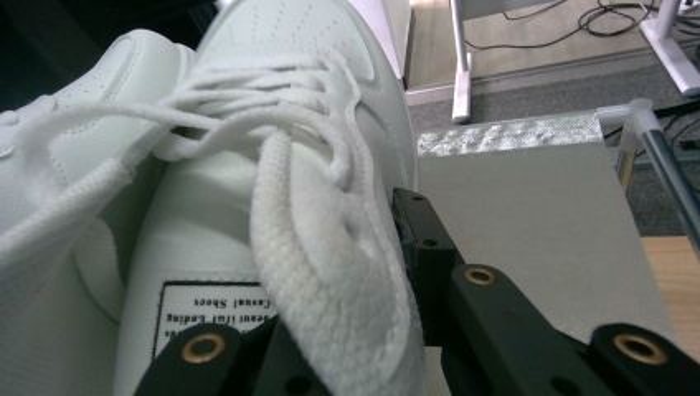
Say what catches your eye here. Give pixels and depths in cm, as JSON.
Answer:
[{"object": "shoe", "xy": [281, 50], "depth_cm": 13.6}]

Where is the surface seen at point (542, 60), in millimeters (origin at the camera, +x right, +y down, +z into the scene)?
(849, -605, 1569)

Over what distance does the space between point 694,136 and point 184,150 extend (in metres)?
1.525

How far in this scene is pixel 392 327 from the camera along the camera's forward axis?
62 millimetres

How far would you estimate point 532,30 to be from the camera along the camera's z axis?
1737mm

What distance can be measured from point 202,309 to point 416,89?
69.23 inches

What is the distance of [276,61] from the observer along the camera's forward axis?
0.123m

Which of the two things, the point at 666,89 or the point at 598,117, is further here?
the point at 666,89

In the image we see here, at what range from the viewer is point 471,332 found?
6.2 cm

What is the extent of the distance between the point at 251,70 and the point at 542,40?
1929mm

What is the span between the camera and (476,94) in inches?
61.46

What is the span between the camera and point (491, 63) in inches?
65.87

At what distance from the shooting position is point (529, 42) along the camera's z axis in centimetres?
168.0

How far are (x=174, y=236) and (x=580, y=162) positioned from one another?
219 millimetres

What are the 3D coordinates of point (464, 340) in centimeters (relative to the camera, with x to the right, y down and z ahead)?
(2.2, 2.7, 6.8)

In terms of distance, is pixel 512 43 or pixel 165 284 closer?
pixel 165 284

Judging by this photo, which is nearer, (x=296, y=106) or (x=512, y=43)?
(x=296, y=106)

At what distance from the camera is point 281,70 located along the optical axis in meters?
0.121
